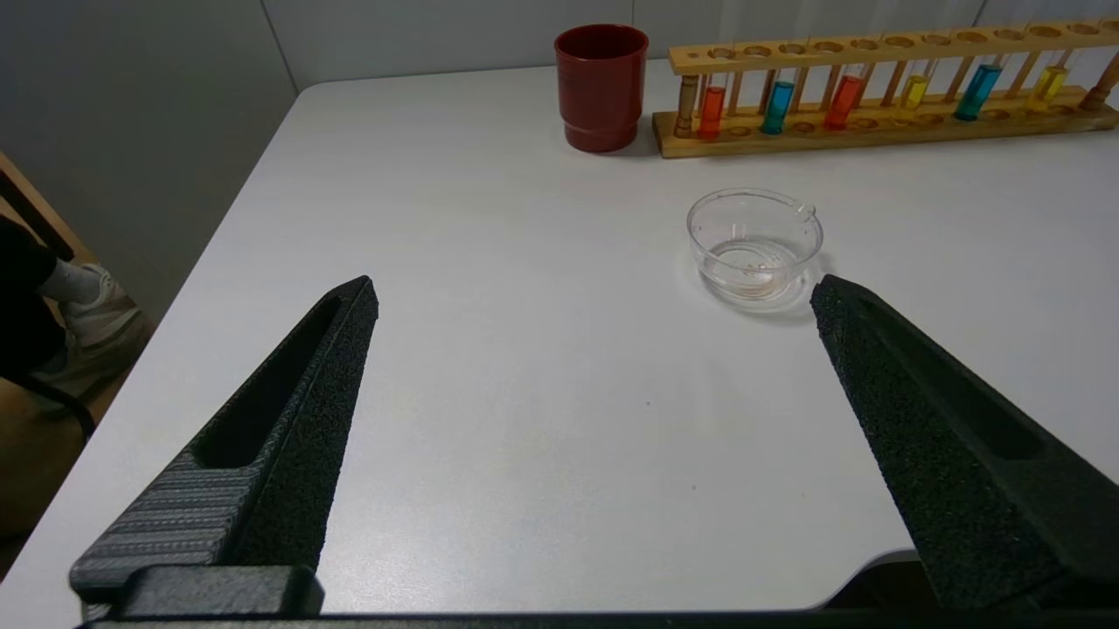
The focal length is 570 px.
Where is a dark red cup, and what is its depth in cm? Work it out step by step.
Location: (604, 114)
Edge pixels: (559, 87), (642, 87)
Size in pixels = 642 - 559 = 83 px
Physical size ≈ 7.2 cm
Depth = focal length · physical size / size in pixels = 570 · 7.2 / 83 = 49.4 cm
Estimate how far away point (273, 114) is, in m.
0.709
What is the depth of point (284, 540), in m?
0.078
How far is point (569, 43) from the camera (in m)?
0.501
